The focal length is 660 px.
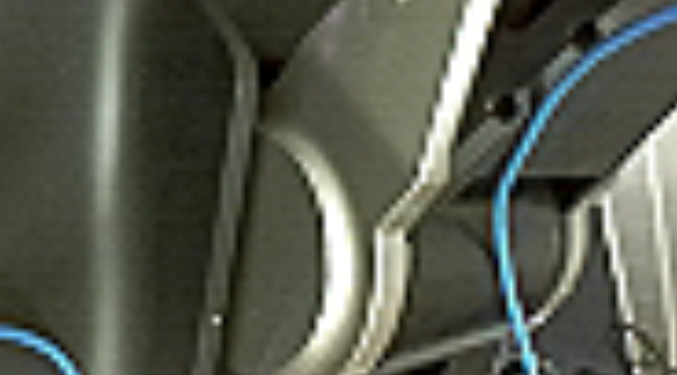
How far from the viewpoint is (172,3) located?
0.794 ft

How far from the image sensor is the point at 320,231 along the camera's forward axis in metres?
0.231

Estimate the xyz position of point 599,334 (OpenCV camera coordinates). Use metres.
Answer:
(0.632, 0.366, 1.728)

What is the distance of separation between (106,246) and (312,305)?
8.3cm

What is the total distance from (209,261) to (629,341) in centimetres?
175.7

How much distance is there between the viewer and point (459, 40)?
0.690 feet

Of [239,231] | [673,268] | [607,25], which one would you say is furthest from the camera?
[673,268]

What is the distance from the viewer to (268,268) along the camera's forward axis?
0.818 ft

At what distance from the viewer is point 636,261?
1636mm

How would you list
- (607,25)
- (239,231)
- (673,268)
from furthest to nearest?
(673,268), (239,231), (607,25)

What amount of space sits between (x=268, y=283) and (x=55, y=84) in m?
0.107

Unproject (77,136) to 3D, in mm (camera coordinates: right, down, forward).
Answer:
(-96, -19, 234)

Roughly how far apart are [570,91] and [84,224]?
174 mm

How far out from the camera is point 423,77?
21.6cm

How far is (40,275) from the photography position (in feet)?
0.748

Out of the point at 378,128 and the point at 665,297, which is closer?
the point at 378,128

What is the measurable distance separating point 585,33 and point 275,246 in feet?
0.397

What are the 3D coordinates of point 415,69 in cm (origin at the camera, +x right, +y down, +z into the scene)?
(2.3, -3.7, 21.7)

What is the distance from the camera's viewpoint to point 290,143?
0.242 meters

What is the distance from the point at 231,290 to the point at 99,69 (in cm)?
10.0

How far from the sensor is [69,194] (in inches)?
9.20

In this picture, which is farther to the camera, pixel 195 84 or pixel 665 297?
pixel 665 297

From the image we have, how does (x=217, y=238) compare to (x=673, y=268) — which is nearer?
(x=217, y=238)
